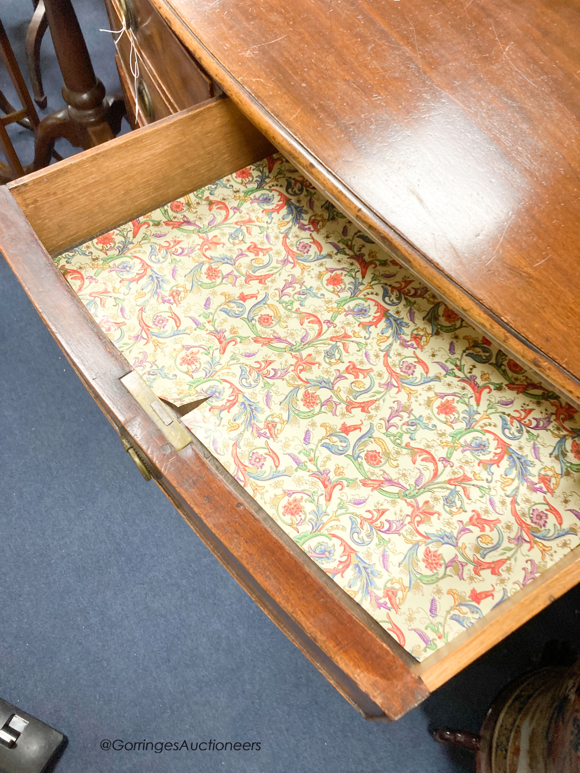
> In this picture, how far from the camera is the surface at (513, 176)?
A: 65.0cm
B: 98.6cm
A
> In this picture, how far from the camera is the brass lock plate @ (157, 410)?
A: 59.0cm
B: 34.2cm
A
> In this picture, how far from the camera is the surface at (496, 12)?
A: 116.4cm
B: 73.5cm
B
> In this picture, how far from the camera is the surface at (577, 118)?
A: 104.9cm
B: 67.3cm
B
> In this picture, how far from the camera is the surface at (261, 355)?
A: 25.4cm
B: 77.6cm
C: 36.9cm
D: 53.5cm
B
